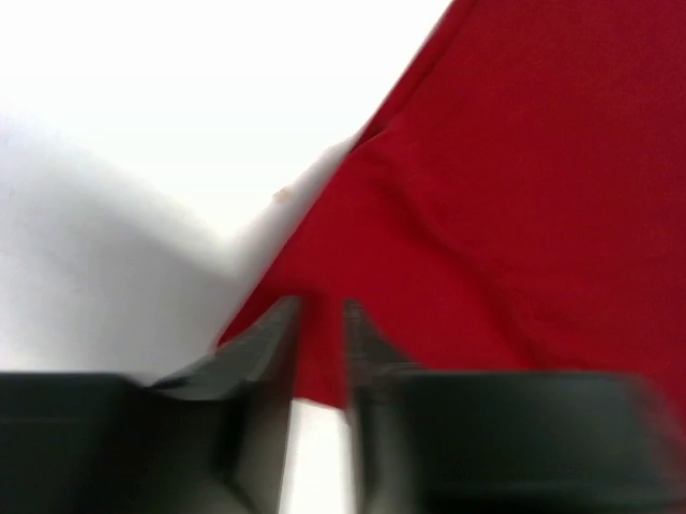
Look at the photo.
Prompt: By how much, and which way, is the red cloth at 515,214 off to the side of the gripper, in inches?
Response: 4.3 inches to the right, roughly.

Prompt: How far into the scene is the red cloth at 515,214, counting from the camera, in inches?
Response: Estimated at 9.6 inches.

